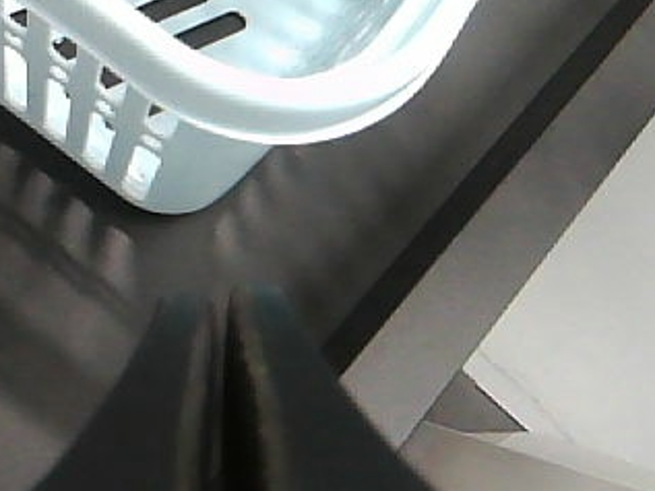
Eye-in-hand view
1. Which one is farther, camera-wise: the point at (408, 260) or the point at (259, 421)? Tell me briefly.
Farther: the point at (408, 260)
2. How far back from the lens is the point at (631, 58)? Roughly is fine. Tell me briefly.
It's about 14 in away.
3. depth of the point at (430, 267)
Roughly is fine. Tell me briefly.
About 12 in.
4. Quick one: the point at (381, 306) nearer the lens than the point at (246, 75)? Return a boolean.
False
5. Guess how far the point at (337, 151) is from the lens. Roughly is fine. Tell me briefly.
Depth: 15 in.
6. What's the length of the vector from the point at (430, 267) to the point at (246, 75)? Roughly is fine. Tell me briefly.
They're about 5 in apart.
